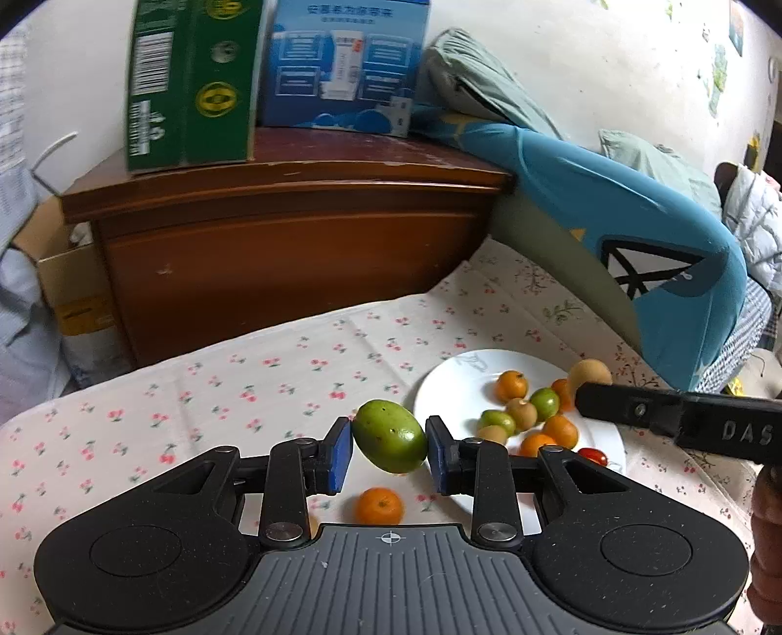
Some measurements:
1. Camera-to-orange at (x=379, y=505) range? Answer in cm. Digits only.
21.4
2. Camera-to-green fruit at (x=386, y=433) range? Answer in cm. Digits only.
14.1
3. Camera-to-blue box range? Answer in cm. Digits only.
43.7
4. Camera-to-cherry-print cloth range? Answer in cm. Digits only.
29.8
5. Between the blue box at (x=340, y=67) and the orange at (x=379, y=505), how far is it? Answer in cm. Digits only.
56.4
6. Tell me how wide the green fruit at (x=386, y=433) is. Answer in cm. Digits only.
3.4
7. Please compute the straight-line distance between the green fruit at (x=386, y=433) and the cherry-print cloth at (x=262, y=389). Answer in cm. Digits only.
19.2
